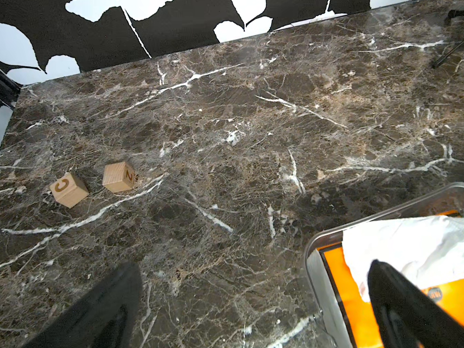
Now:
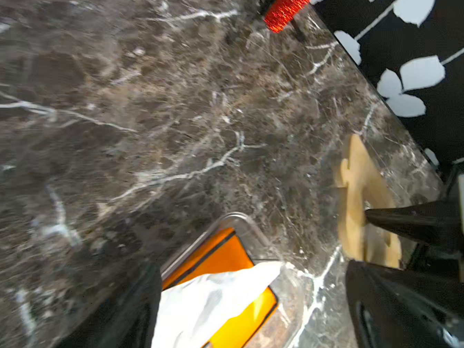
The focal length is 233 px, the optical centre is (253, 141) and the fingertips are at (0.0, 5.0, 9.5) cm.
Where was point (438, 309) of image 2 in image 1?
out of view
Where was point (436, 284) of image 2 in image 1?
out of view
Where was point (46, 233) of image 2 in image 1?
[285, 178]
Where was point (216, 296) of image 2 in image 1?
[456, 235]
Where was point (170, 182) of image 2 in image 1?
[373, 171]
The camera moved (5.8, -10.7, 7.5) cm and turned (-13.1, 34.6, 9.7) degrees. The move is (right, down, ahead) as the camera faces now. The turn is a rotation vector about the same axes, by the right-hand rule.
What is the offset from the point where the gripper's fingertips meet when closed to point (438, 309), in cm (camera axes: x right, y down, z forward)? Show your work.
Same point in image 1: out of view, so can't triangulate
Depth ≈ 14.5 cm
Right of the camera ≈ 11.6 cm
Down from the camera ≈ 9.9 cm
From the fingertips = (right, down, depth) - fingertips = (11.6, 9.9, 14.5) - (0.0, 5.0, 9.5) = (11.6, 4.9, 5.0) cm
Between the fingers? no
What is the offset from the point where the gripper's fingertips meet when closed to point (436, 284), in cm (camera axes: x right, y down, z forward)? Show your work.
Same point in image 1: out of view, so can't triangulate
Depth ≈ 15.2 cm
Right of the camera ≈ 12.0 cm
Down from the camera ≈ 8.8 cm
From the fingertips = (right, down, depth) - fingertips = (12.0, 8.8, 15.2) - (0.0, 5.0, 9.5) = (12.0, 3.8, 5.7) cm
Between the fingers? no
